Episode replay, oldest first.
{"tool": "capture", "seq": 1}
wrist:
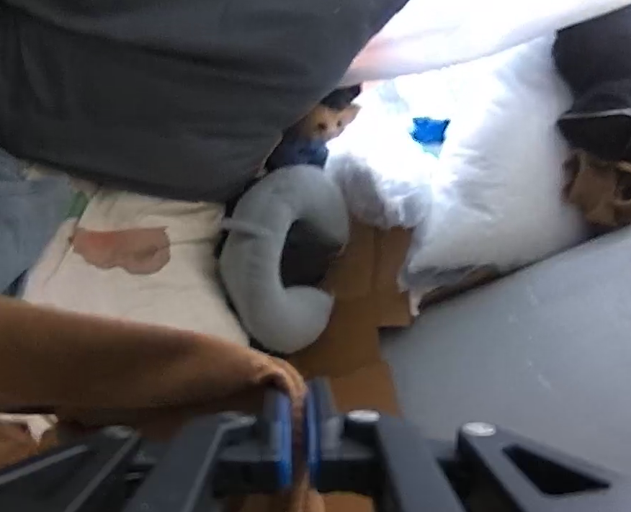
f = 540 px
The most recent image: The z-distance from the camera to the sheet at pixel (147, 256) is seventy-two centimetres.
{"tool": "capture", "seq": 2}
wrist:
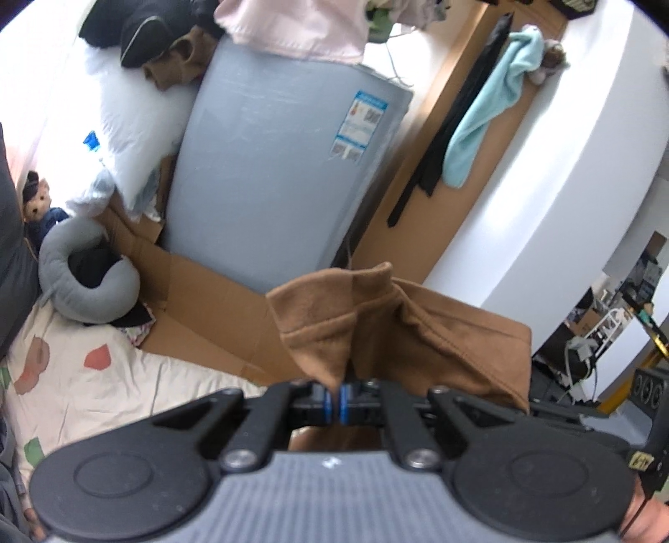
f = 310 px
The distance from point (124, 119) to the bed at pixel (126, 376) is sixty-one centimetres.
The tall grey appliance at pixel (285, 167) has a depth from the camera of sixty-four centimetres.
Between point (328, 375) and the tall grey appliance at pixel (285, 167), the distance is sixty-one centimetres.
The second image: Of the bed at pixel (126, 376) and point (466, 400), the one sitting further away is the bed at pixel (126, 376).
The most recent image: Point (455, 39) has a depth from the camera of sixty-six centimetres.
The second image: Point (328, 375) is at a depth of eleven centimetres.
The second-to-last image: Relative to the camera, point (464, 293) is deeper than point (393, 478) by eighty-three centimetres.
